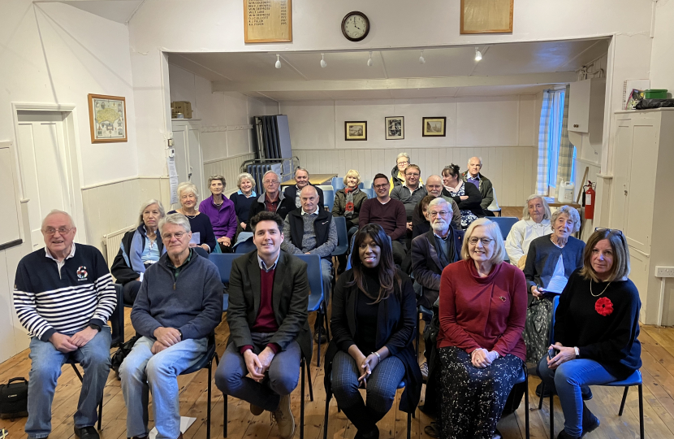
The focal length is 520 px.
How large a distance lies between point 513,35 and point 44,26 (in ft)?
13.7

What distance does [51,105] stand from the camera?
4.43 metres

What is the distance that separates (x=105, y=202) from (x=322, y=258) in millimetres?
2377

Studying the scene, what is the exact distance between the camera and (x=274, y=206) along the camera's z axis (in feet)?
16.4

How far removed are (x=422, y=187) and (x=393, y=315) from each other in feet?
10.2

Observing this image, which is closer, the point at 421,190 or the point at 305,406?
the point at 305,406

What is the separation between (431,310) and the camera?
3.45 meters

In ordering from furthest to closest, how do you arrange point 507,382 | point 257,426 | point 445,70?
point 445,70, point 257,426, point 507,382

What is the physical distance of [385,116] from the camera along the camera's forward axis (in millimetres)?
11625

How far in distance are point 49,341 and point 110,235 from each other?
2.52m

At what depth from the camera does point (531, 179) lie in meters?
11.2

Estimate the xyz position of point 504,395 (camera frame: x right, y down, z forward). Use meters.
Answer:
(0.80, 0.84, 2.48)

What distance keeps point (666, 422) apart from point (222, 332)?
320 cm

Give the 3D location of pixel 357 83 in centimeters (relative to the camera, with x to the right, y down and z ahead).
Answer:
(36, -234, 891)

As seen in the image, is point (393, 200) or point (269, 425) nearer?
point (269, 425)

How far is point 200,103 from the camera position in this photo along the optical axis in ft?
26.6

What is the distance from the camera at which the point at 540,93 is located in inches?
413

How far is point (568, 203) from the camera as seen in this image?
7156 millimetres

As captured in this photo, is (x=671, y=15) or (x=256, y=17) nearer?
(x=671, y=15)

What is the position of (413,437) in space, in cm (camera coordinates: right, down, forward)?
(42, 118, 281)

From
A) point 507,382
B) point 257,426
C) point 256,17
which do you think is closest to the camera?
point 507,382

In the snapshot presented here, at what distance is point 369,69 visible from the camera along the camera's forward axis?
760 centimetres

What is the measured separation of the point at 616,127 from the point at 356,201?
2.60 m
